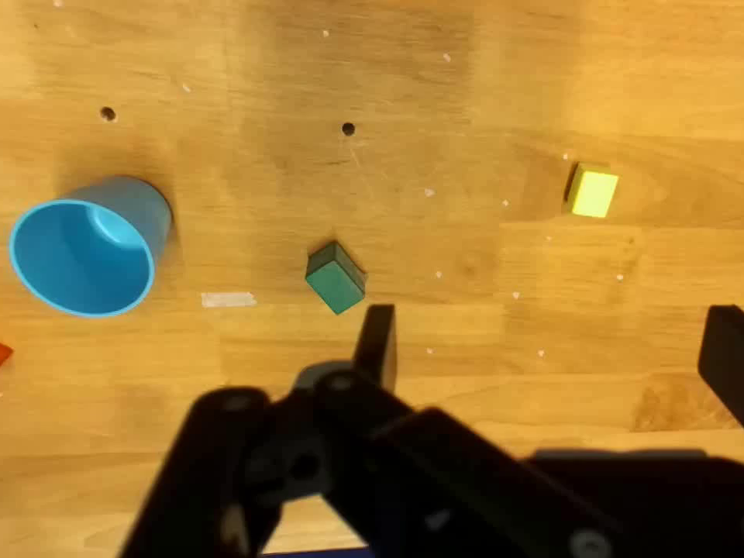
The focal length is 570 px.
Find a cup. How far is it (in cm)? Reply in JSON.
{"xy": [86, 251], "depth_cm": 38.7}
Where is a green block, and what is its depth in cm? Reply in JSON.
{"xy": [334, 280], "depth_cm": 42.0}
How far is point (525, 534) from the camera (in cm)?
7.0
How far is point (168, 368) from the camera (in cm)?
47.0
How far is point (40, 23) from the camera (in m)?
0.352
